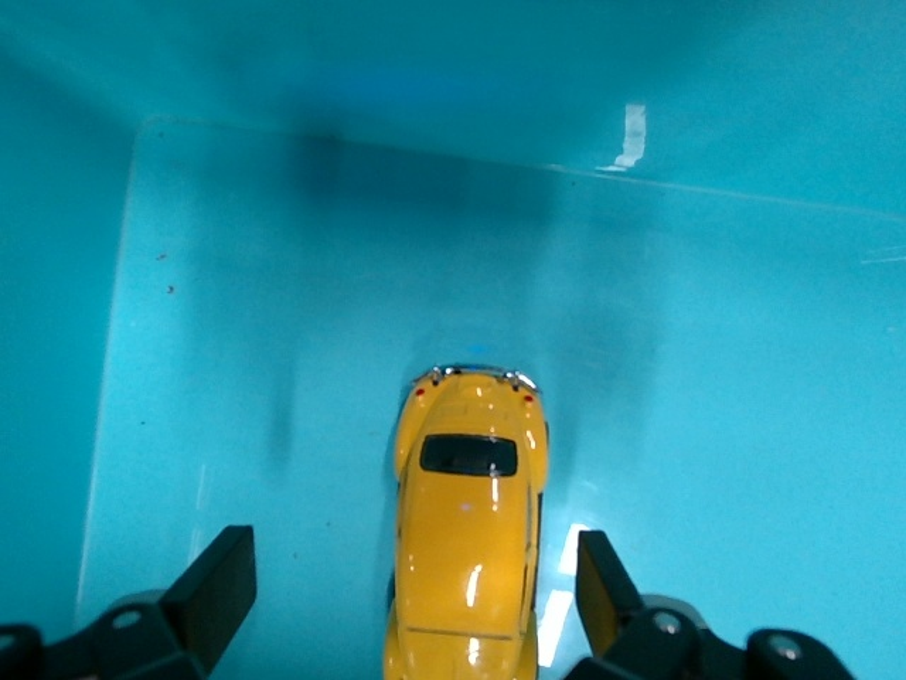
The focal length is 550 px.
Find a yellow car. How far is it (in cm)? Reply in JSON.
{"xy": [470, 463], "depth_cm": 15.3}
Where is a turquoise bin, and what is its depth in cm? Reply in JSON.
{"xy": [275, 208], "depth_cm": 18.4}
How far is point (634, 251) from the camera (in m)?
0.18
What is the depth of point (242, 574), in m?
0.14
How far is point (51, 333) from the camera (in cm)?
16.5
